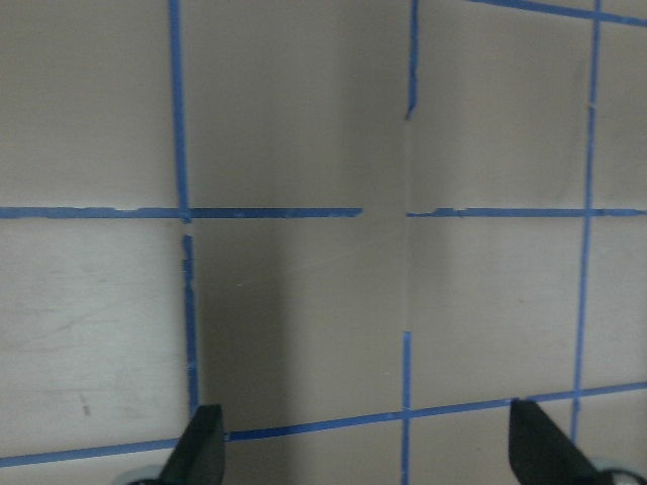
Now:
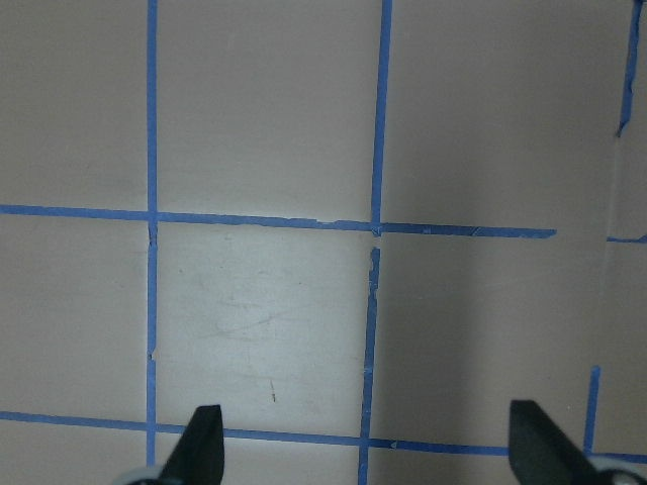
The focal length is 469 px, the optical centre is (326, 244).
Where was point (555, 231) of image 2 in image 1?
[361, 210]
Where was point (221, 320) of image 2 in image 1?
[10, 332]
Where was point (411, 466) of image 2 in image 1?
[244, 456]
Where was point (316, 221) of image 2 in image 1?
[115, 210]
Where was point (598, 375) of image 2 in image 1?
[409, 339]
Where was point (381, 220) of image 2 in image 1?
[189, 206]
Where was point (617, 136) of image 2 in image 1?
[407, 120]
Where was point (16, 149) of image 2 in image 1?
out of view
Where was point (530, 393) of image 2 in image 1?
[351, 364]
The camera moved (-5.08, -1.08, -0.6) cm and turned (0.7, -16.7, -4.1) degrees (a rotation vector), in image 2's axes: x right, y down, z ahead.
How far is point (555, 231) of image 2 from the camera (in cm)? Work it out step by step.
In image 1: (361, 210)
Lens distortion: small
Corrected for the turn = (361, 210) rotated by (-0.7, 16.7, 4.1) degrees = (508, 222)
Shift in x = 508 - 555 = -47 px
Pixels from centre = 508 - 326 = 182 px
Depth = (focal length * move right - pixels from centre * move ahead) / shift = (469 * (-5.08) - 182 * (-0.6)) / (-47) = (-2382.52 - (-109.2)) / (-47) = -2273.32 / (-47) = 48.4 cm
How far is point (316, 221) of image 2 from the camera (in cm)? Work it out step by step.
In image 1: (115, 210)
Lens distortion: small
Corrected for the turn = (115, 210) rotated by (-0.7, 16.7, 4.1) degrees = (267, 209)
Shift in x = 267 - 316 = -49 px
Pixels from centre = 267 - 326 = -59 px
Depth = (focal length * move right - pixels from centre * move ahead) / shift = (469 * (-5.08) - (-59) * (-0.6)) / (-49) = (-2382.52 - 35.4) / (-49) = -2417.92 / (-49) = 49.3 cm
